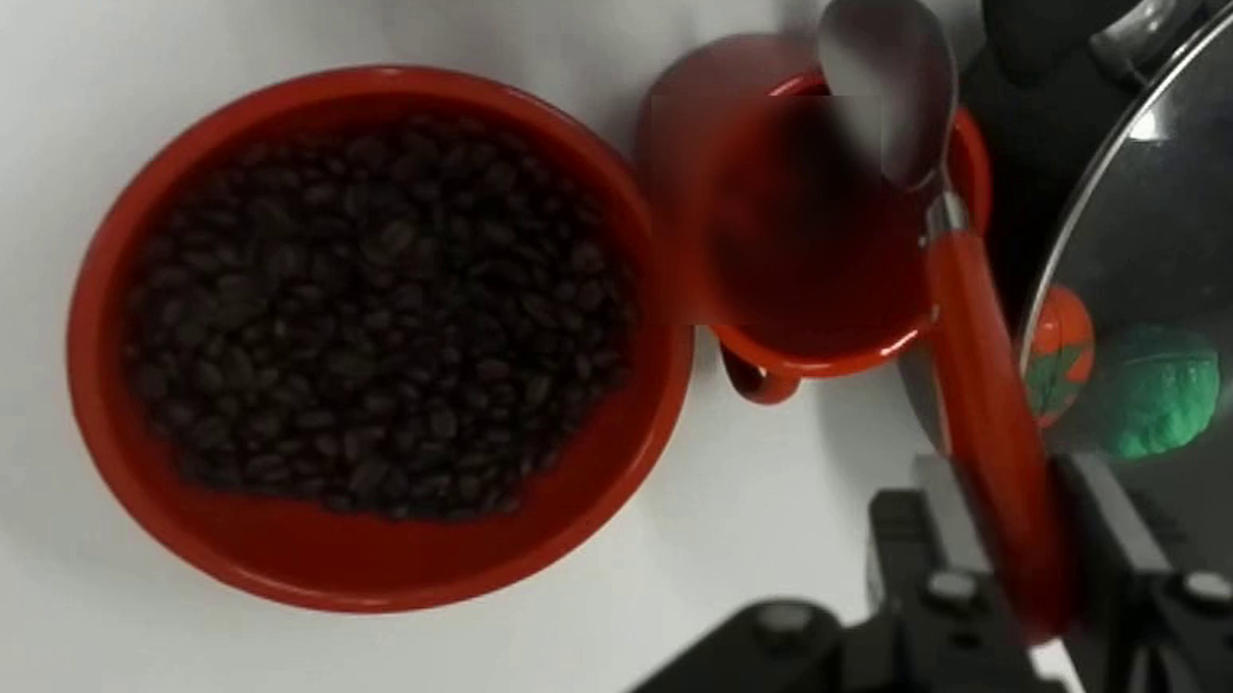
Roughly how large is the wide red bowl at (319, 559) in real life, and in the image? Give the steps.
Actual span ≈ 15.2 cm
Opposite edges: (86, 442), (650, 244)
Apparent span = √((650 - 86)² + (442 - 244)²) = 598 px
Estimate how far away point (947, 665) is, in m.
0.11
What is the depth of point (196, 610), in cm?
38.5
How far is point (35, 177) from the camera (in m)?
0.31
